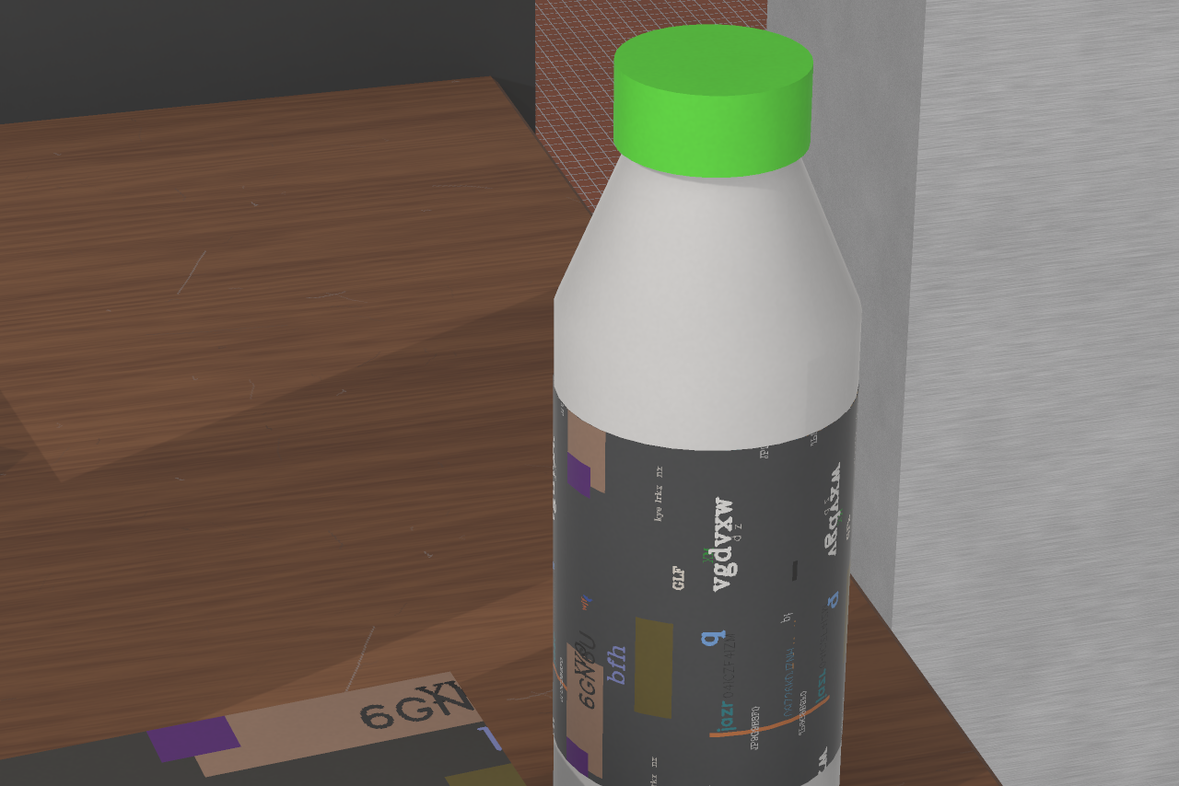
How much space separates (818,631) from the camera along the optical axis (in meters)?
0.526

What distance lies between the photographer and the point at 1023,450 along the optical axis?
5.220 ft

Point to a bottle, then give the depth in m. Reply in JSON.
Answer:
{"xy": [704, 433], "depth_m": 0.501}

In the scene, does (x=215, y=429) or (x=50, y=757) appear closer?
(x=50, y=757)

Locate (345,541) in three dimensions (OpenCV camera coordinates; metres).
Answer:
(-0.047, 0.029, 0.639)

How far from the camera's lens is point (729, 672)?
20.48 inches

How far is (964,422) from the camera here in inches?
61.99

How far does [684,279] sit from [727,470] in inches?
1.21

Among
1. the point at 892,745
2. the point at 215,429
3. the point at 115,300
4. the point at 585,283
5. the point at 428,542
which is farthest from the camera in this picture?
the point at 115,300

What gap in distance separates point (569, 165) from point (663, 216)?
7.345 feet

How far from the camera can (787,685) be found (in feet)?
1.724

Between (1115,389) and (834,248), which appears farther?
(1115,389)

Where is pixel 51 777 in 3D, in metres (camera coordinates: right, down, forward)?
(-0.082, 0.059, 0.506)

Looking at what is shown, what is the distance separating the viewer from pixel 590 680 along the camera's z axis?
53.0 centimetres

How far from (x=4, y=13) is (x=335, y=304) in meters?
0.140

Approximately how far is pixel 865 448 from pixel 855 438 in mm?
1102

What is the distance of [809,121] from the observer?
50.0cm

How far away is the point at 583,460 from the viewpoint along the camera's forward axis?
0.514 meters
